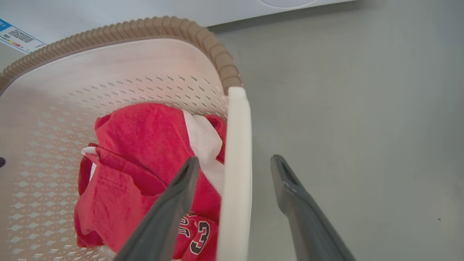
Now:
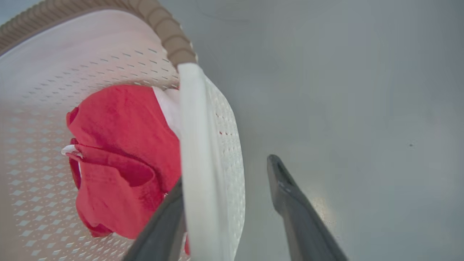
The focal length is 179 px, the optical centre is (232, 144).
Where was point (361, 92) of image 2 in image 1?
[357, 143]
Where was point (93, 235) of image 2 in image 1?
[80, 244]
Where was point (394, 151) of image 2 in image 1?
[386, 198]
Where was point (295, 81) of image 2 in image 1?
[301, 125]
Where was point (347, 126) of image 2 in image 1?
[344, 170]
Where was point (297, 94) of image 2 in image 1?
[302, 137]
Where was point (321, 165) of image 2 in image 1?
[319, 203]
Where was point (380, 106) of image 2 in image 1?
[373, 157]
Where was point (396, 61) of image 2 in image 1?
[386, 122]
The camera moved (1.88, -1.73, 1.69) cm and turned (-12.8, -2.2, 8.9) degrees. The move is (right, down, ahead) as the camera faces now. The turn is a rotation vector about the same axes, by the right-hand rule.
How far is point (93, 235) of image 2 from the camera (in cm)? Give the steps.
Match in image 1: (80, 244)
Lens distortion: too large to triangulate
Estimated depth: about 22.0 cm
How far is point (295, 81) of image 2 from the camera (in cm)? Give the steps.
Match in image 1: (301, 125)
Lens distortion: small
Without the rotation = (301, 125) rotated by (12.8, 2.2, -8.9) degrees = (306, 70)
Disparity in x = 306 - 295 = 11 px
Pixels from centre = 306 - 232 = 74 px
Depth = (focal length * move right - pixels from centre * move ahead) / disparity = (179 * 1.88 - 74 * 1.69) / 11 = (336.52 - 125.06) / 11 = 211.46 / 11 = 19.2 cm
